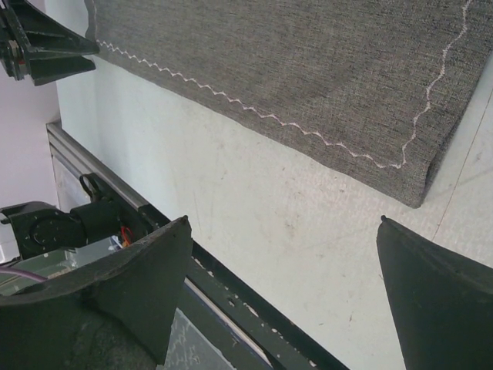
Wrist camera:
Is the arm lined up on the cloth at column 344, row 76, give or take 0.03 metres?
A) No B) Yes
A
